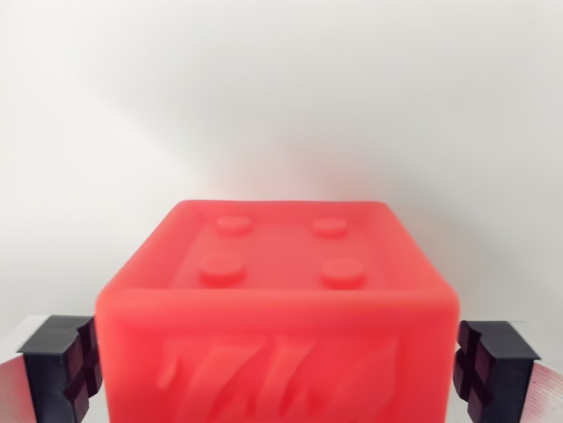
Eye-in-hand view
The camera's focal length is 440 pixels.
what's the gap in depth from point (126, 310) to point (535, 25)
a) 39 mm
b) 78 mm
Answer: a
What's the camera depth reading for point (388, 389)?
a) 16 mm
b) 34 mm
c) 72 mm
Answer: c
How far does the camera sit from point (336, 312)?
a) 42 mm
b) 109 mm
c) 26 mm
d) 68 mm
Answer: d
